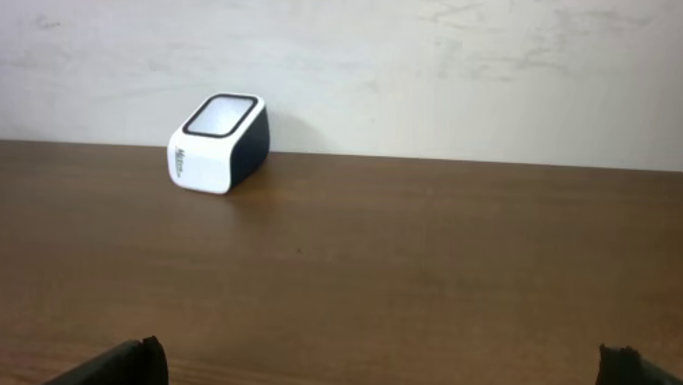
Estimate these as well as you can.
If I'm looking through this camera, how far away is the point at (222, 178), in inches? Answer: ~21 in
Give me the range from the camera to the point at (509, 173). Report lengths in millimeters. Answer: ~573 mm
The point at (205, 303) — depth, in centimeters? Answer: ~37 cm
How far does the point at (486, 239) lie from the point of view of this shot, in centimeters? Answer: ~44 cm
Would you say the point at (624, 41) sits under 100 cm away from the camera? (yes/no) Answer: yes
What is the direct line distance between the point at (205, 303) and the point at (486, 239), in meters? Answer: ~0.27 m
